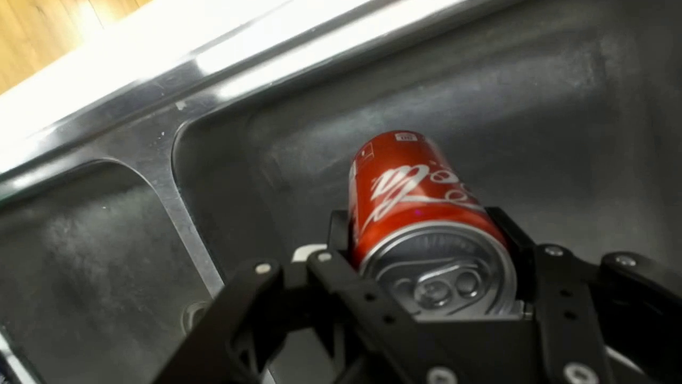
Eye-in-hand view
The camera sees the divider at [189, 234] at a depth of 13.3 in.
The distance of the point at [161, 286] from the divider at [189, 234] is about 11.4 in.
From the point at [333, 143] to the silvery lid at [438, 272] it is 10.9 in.
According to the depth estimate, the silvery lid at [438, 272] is 5.3 in from the camera.
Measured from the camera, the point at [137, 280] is 22.8 in away.
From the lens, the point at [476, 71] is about 13.1 in away.
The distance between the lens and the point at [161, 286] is 22.4 in.
